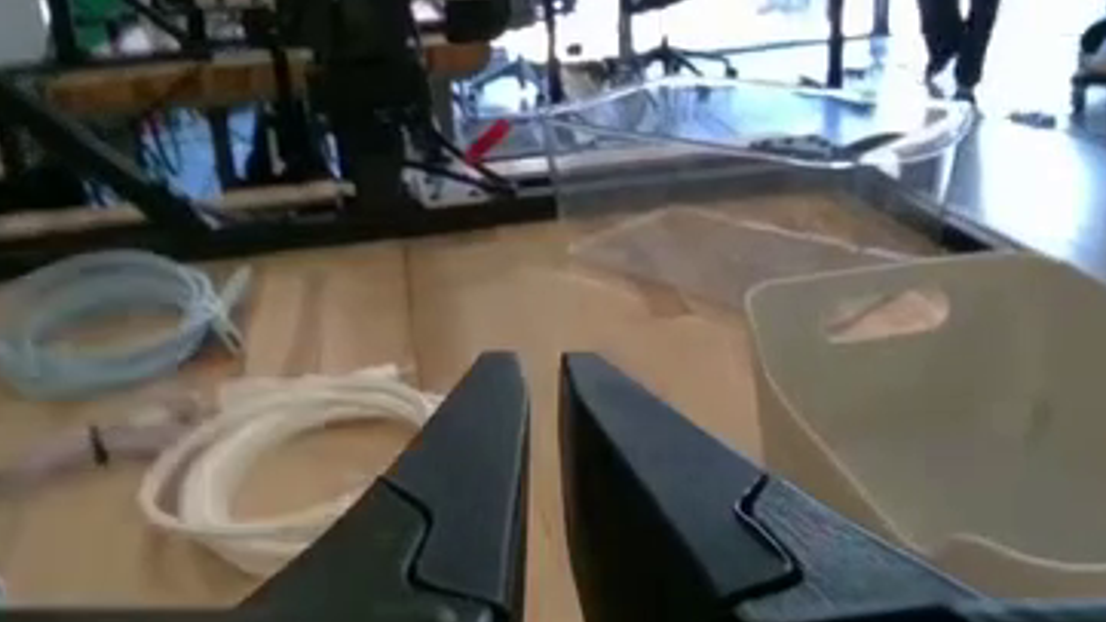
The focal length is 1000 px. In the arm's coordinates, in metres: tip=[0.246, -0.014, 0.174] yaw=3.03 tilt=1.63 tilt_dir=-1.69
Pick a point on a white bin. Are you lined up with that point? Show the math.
White bin: at (1079, 451)
Going straight down, the gripper lands: below the image
Offset right in the image ≈ 0.212 m
Offset up in the image ≈ 0.258 m
Image right, in the arm's axes = (cos(yaw), sin(yaw)) = (cos(3.03), sin(3.03)) = (-0.994, 0.111)
Image up, in the arm's axes = (-sin(yaw), cos(yaw)) = (-0.111, -0.994)
Move = offset right · image right + offset up · image up = 0.212 · (-0.994, 0.111) + 0.258 · (-0.111, -0.994) = (-0.239, -0.233) m
New position = tip + move = (0.246, -0.014) + (-0.239, -0.233) = (0.007, -0.247) m
Length of the move = √((-0.239)² + (-0.233)²) = 0.334 m
Lined up (within 0.02 m)? 0.334 ≥ 0.02, so no
